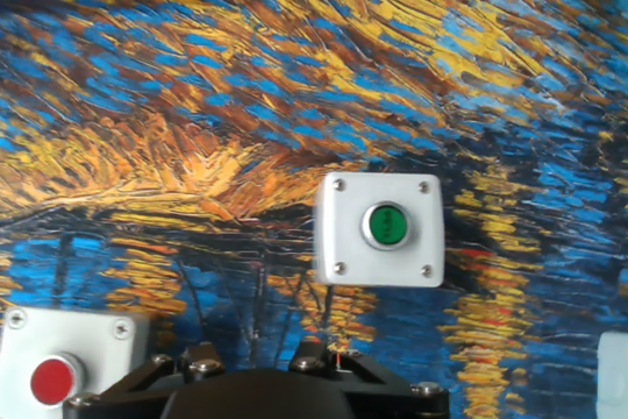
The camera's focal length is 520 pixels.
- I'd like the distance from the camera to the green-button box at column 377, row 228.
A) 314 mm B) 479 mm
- A
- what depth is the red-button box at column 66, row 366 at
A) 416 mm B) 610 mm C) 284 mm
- C
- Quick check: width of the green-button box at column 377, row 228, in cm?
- 2.3 cm.
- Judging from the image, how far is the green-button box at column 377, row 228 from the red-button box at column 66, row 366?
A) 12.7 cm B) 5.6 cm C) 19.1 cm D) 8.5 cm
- C
